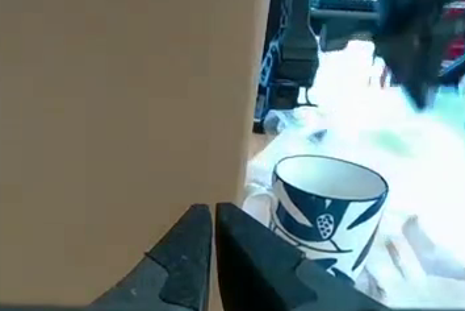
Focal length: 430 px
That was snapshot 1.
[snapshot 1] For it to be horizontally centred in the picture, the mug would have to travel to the left.
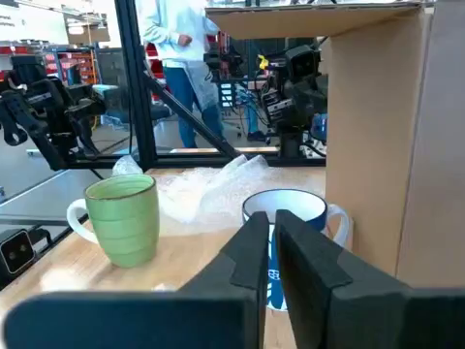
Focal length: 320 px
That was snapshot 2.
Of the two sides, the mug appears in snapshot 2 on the left.
